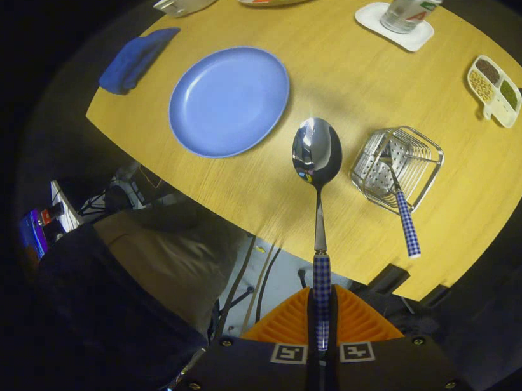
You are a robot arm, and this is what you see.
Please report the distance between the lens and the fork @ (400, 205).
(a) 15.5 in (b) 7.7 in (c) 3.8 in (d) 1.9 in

b

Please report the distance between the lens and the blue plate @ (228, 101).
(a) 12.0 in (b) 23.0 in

a

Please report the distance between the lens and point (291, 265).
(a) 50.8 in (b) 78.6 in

a

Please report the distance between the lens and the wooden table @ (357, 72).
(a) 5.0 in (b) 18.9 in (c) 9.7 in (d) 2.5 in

c

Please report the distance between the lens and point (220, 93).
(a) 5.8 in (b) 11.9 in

b

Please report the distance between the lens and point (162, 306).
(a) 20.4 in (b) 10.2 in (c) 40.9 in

b

